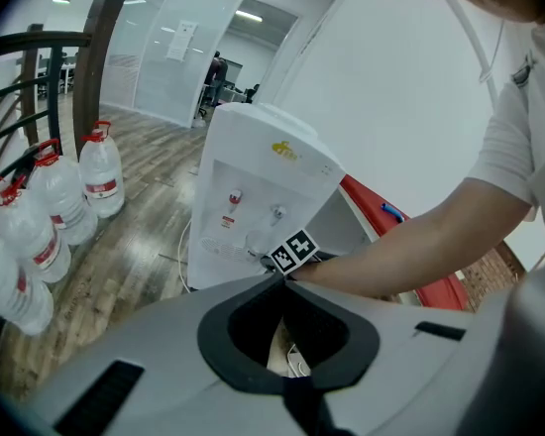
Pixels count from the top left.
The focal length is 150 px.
Input: Check whether the distance from the camera to the spot at 341,124 is below 10 in.
Output: No
Input: the depth at the spot at 186,260? Use inches. Roughly is fine.
Output: 32 in
Input: Would you say the spot at 194,154 lies more than 30 in from where the camera is?
Output: Yes
